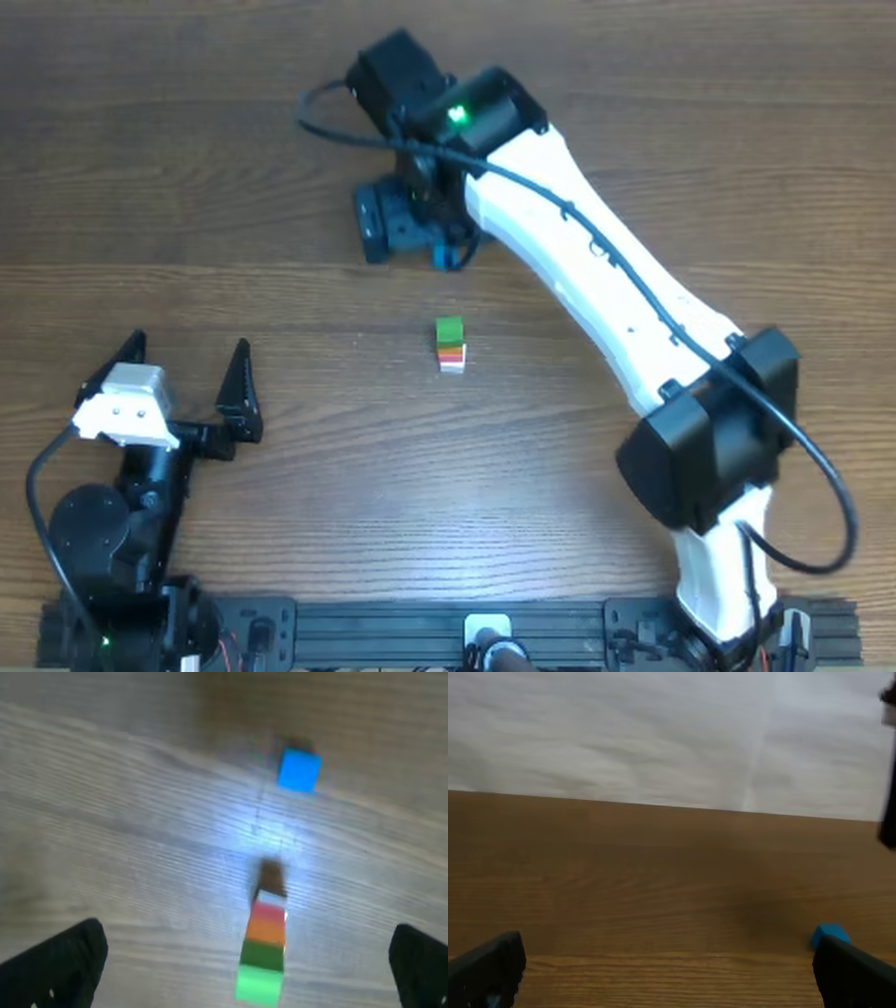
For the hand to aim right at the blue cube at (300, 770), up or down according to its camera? Up
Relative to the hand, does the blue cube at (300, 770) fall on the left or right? Right
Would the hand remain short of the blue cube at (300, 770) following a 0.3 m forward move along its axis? No
